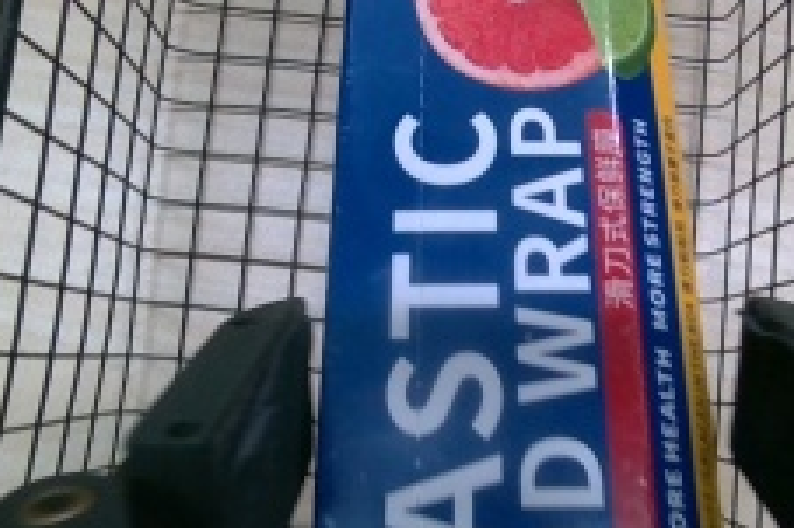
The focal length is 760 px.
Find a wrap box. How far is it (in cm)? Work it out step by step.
Position in the image: (515, 319)
Edge pixels: (327, 304), (694, 304)
Apparent size = 694 - 327 = 367 px
True size: about 4.1 cm
Distance from the camera = focal length * true size / apparent size = 760 * 4.1 / 367 = 8.5 cm
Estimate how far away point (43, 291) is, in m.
0.19
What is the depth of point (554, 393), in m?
0.08
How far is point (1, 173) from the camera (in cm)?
18.8
